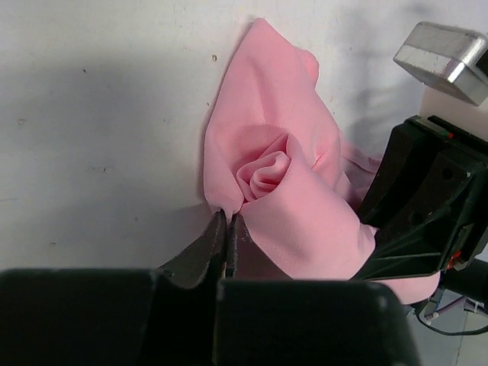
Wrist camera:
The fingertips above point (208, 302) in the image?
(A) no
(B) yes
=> B
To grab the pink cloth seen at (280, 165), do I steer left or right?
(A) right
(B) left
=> A
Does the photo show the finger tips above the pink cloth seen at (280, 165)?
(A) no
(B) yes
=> A
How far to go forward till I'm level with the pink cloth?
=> 19 mm
